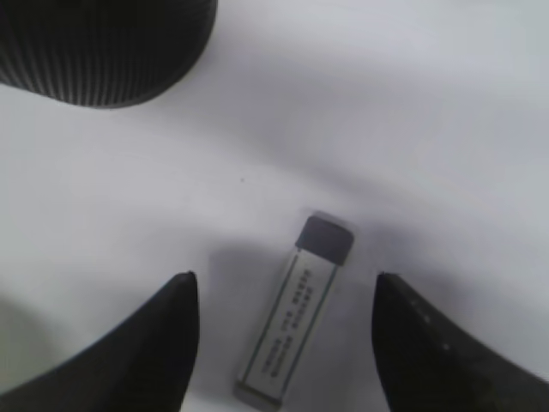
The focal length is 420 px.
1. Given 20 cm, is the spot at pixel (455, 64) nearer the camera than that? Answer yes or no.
yes
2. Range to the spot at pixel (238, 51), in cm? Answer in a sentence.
It's 13.9 cm away.
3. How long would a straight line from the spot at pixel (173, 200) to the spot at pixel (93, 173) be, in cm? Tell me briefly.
Estimated: 2.9 cm.
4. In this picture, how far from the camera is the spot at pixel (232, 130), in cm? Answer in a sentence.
I'd say 14.0 cm.
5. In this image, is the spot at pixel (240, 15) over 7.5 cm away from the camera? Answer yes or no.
yes
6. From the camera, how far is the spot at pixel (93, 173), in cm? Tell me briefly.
14.4 cm or so.
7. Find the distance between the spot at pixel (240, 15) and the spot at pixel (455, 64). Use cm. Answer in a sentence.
It comes to 7.1 cm.
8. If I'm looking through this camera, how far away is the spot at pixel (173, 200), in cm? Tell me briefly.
Somewhere near 14.2 cm.
